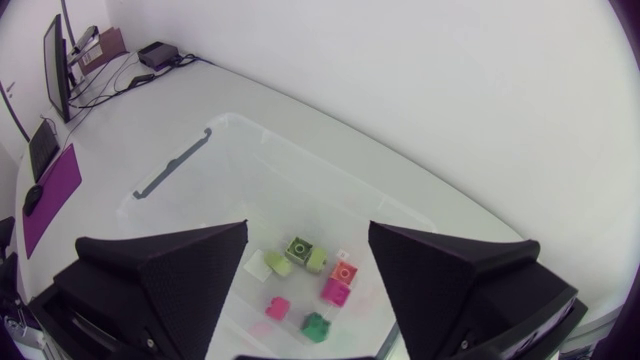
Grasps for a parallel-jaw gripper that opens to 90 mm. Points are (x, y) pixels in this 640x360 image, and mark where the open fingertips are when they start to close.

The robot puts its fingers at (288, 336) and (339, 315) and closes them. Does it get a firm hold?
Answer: Yes

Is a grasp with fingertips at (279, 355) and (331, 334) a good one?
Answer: No

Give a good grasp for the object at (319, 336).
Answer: [[305, 344], [325, 309]]

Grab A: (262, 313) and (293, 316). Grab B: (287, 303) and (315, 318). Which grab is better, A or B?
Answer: A

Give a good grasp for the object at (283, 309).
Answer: [[265, 301], [293, 316]]

